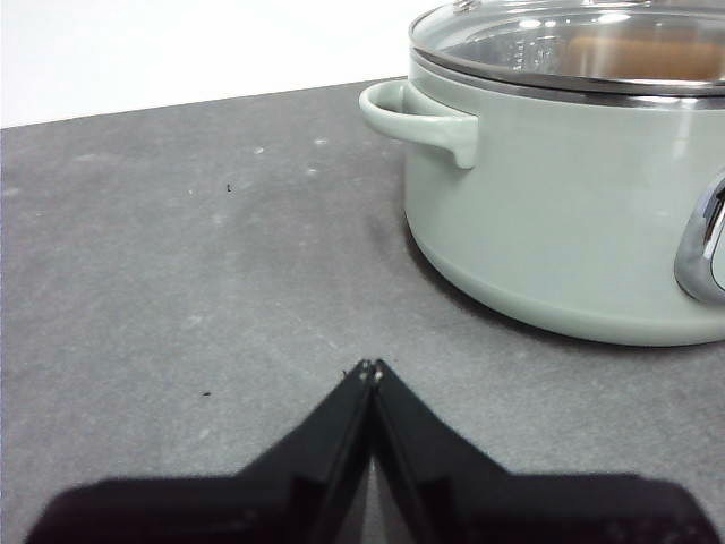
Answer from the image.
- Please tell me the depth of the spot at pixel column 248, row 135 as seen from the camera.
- About 0.587 m
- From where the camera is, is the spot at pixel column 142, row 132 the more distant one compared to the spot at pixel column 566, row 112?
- Yes
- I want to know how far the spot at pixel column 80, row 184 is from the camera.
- About 0.510 m
